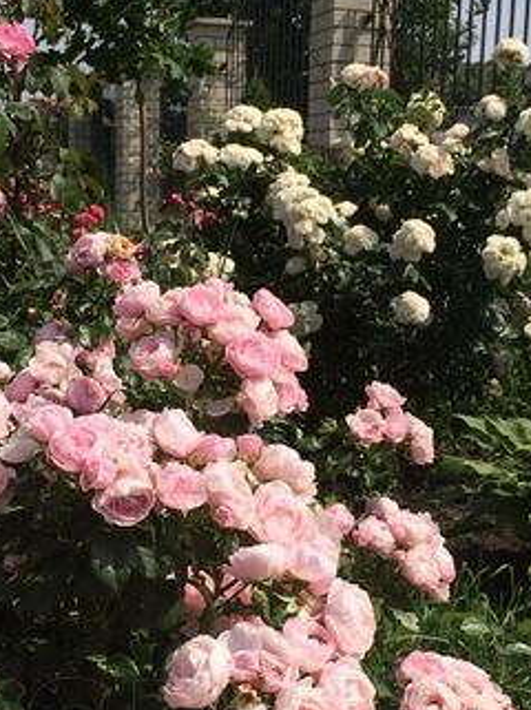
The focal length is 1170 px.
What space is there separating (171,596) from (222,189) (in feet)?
11.3

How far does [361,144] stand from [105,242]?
2377mm

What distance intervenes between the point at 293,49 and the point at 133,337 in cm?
888

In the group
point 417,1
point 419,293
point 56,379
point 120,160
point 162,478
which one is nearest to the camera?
point 162,478

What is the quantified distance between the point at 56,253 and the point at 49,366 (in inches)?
72.9

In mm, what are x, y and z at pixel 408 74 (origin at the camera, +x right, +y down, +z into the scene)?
(1017, -1994, 8506)

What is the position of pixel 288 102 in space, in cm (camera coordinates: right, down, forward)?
(21, -232, 1099)

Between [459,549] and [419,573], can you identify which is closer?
[419,573]

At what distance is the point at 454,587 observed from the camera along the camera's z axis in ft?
11.5

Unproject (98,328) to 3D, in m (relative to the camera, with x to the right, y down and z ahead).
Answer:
(-0.40, -0.06, 2.84)

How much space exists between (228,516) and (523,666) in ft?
4.05

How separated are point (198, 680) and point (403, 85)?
7.47 m

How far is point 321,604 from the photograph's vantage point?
1858 millimetres

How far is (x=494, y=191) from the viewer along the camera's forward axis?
15.2 ft

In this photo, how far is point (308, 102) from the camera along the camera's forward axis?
10072mm

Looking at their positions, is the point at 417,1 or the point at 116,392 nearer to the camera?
the point at 116,392

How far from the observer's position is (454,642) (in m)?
2.80

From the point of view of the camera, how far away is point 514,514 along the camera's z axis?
3.68 metres

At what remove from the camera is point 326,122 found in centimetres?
932

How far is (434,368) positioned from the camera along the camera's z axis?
4.81 meters

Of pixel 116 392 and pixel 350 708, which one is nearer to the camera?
pixel 350 708

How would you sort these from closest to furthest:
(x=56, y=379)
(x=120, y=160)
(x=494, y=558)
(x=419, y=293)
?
(x=56, y=379)
(x=494, y=558)
(x=419, y=293)
(x=120, y=160)

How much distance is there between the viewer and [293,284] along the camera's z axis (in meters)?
4.87
